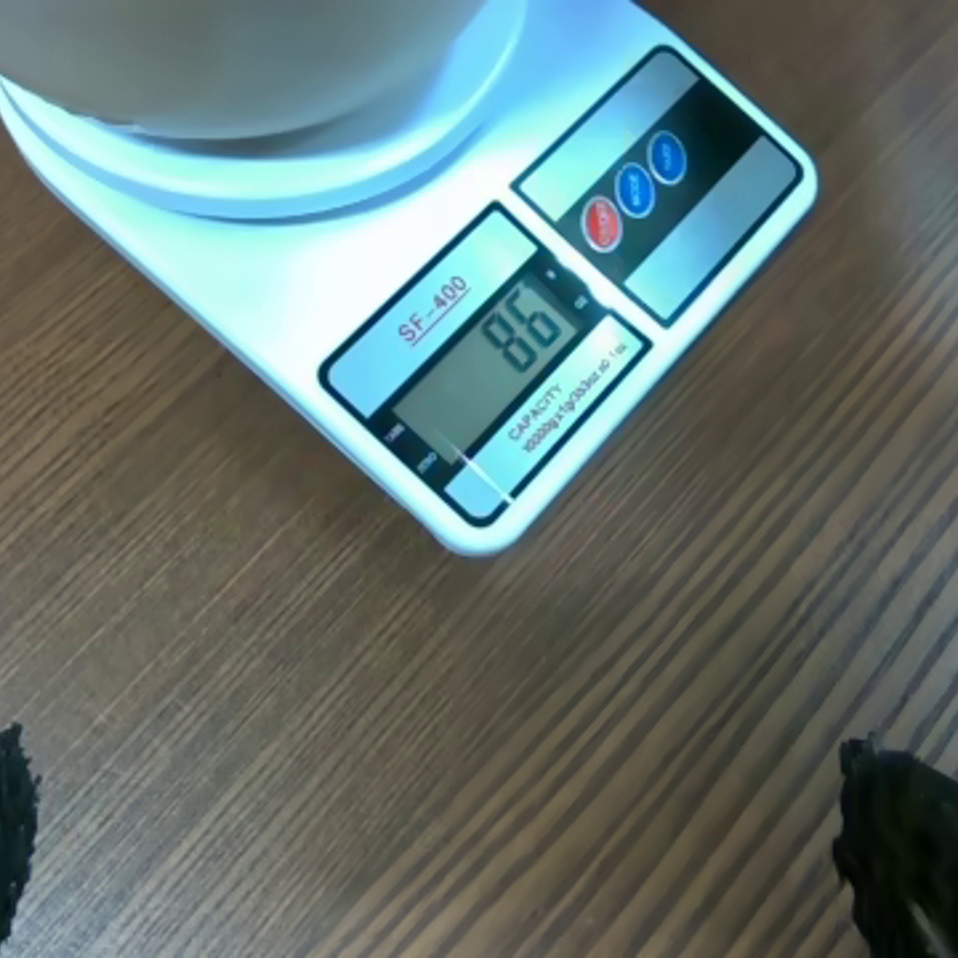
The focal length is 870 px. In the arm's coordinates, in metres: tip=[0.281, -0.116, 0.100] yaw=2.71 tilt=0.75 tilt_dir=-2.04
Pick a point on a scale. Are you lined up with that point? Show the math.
Scale: at (461, 256)
Where the gripper would land, going straight down: (435, 763)
Gap right in the picture ≈ 0.004 m
Gap up in the picture ≈ 0.122 m
Picture right, in the arm's axes = (cos(yaw), sin(yaw)) = (cos(2.71), sin(2.71)) = (-0.908, 0.418)
Picture up, in the arm's axes = (-sin(yaw), cos(yaw)) = (-0.418, -0.908)
Move = gap right · picture right + gap up · picture up = 0.004 · (-0.908, 0.418) + 0.122 · (-0.418, -0.908) = (-0.055, -0.109) m
Target = tip + move = (0.281, -0.116) + (-0.055, -0.109) = (0.226, -0.225) m
Distance to move = √((-0.055)² + (-0.109)²) = 0.122 m
Lined up (within 0.02 m)? 0.122 ≥ 0.02, so no
